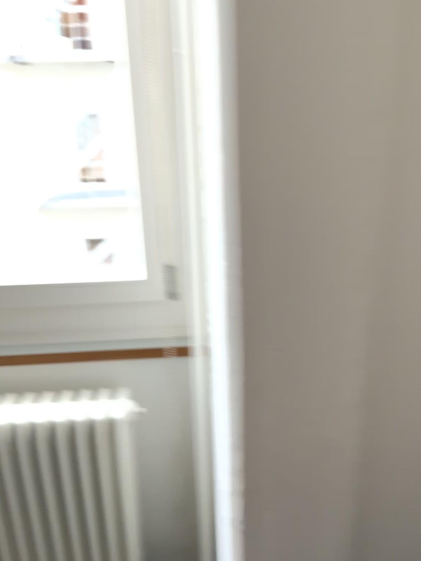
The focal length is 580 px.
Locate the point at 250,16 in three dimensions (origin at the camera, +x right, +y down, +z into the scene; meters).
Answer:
(0.05, -0.33, 0.71)

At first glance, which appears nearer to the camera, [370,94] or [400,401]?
[370,94]

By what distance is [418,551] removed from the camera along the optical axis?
3.49ft

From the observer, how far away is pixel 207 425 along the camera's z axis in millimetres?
1476

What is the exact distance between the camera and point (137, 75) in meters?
1.28

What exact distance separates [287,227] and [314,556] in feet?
2.01

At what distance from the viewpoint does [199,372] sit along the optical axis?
52.5 inches

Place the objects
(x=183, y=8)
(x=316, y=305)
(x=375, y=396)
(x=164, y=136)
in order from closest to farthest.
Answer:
(x=316, y=305), (x=375, y=396), (x=183, y=8), (x=164, y=136)

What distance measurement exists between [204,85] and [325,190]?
56 centimetres

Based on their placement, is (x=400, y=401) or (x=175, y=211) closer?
(x=400, y=401)

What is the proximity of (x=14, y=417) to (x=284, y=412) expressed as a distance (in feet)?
2.48

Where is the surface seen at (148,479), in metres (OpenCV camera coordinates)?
(-0.17, 0.56, 1.63)

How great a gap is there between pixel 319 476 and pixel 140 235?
70 cm

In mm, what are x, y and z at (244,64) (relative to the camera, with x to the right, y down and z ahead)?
(43, -275, 731)

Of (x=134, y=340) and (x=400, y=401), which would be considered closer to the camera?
(x=400, y=401)

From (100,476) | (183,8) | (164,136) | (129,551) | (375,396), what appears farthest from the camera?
(129,551)

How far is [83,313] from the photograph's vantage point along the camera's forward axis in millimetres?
1456

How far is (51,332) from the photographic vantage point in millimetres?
1470

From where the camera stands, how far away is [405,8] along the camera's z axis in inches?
28.6

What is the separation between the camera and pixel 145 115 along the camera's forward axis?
1286 mm

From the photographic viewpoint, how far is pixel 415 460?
989 mm

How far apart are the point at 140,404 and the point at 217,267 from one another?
23.8 inches

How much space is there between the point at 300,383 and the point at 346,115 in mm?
407
